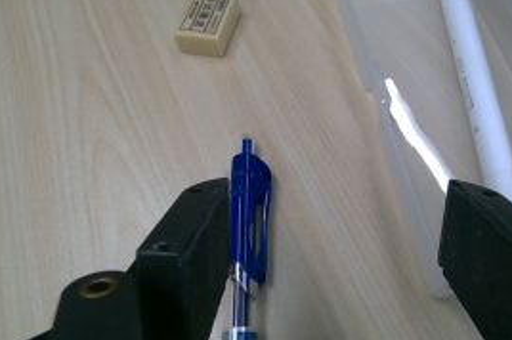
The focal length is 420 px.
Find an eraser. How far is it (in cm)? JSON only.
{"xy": [205, 31], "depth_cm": 19.2}
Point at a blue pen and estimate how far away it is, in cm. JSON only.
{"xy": [253, 178], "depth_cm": 15.8}
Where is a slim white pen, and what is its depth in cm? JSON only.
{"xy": [493, 151], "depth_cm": 15.6}
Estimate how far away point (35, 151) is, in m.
0.182
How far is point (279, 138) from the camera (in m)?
0.178
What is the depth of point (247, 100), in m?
0.189
